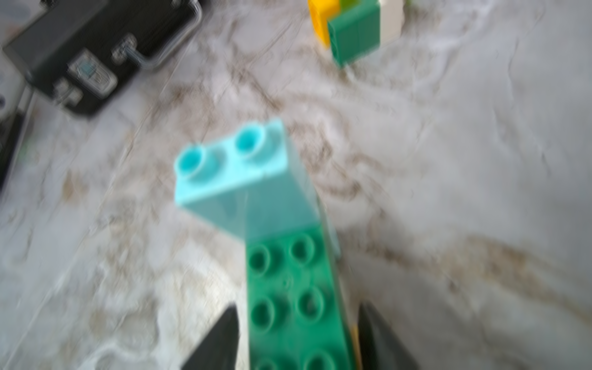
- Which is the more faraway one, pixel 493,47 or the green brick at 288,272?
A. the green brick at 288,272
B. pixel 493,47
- B
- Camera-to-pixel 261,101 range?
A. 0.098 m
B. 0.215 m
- B
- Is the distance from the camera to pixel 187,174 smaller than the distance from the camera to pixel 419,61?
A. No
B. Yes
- B
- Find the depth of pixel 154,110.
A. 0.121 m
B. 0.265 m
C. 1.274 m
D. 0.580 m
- B
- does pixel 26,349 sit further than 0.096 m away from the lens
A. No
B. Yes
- B
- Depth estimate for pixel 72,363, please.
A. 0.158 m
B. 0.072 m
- A
